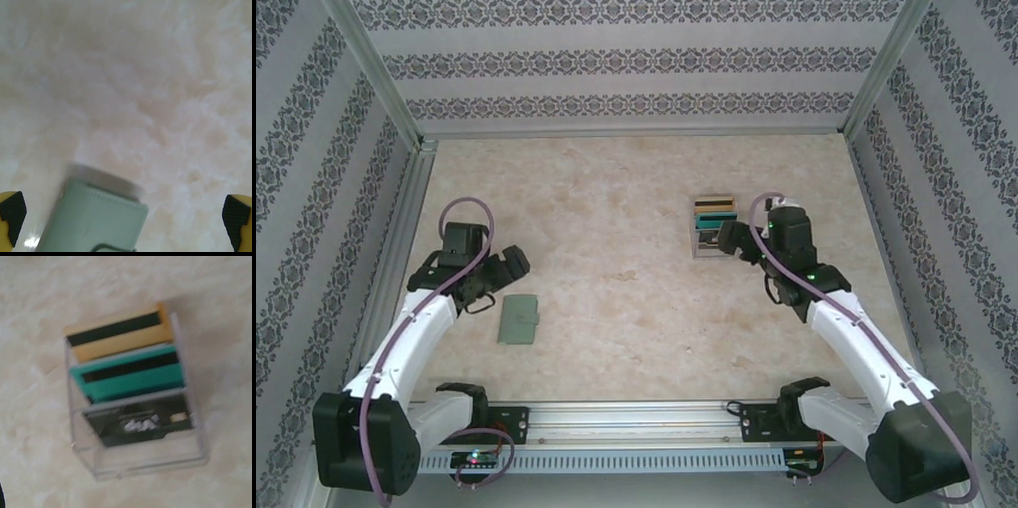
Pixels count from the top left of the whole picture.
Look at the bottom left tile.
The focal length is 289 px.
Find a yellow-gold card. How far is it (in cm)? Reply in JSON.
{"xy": [119, 332], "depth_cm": 24.5}
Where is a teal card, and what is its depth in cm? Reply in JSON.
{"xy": [130, 373], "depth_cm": 24.2}
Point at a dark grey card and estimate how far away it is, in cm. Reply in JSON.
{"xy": [141, 420], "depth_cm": 24.0}
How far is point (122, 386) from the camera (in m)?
0.25
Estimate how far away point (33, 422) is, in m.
0.31
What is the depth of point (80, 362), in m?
0.27
